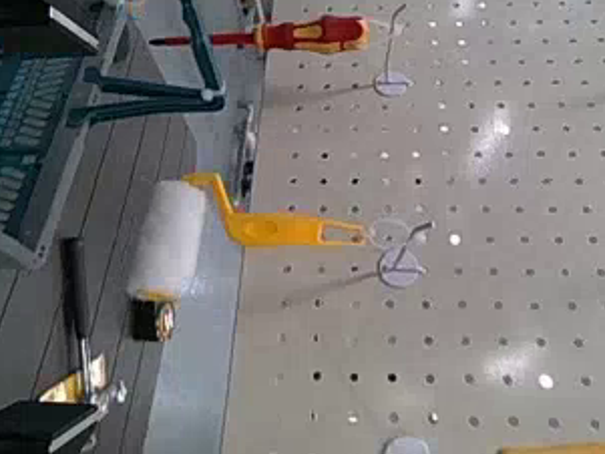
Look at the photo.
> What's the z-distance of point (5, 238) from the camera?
~27.4 cm
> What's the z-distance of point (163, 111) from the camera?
~35.2 cm
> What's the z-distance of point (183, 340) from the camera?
~134.0 cm
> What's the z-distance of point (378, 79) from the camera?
~45.0 cm
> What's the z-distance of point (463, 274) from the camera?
~35.6 cm
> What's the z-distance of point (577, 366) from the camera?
~31.8 cm
